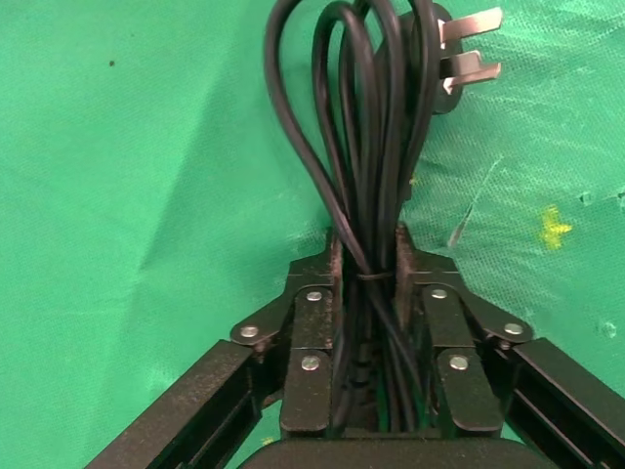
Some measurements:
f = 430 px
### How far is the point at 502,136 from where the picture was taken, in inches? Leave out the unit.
5.8

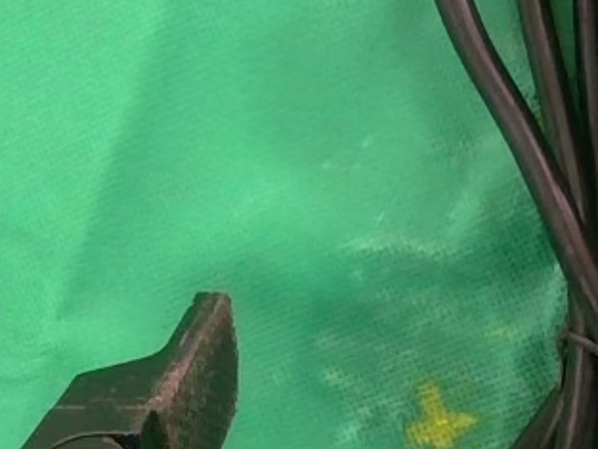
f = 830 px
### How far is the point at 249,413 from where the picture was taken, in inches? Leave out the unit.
6.7

